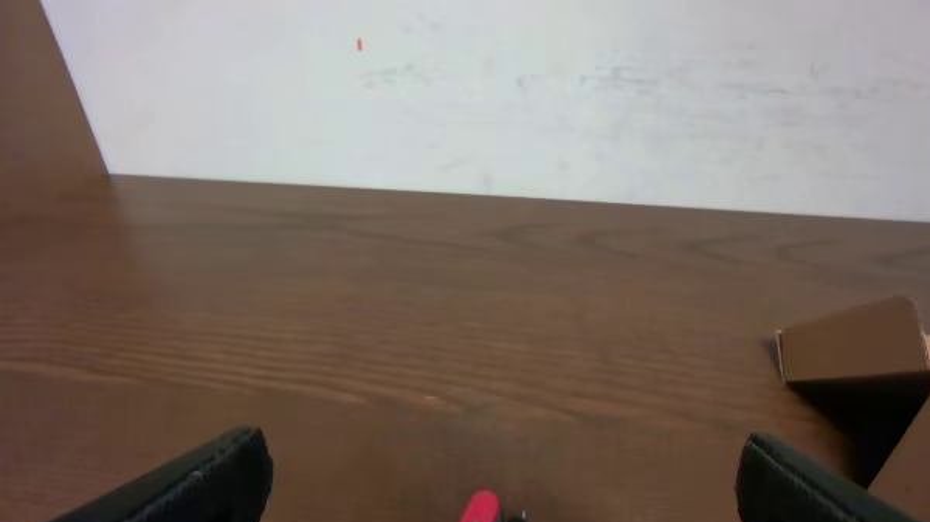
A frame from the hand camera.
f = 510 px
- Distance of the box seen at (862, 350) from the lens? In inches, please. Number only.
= 11.1
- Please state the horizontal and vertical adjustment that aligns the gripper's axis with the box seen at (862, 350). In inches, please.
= 8.1 to the right, 3.4 down
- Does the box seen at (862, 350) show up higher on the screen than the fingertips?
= yes
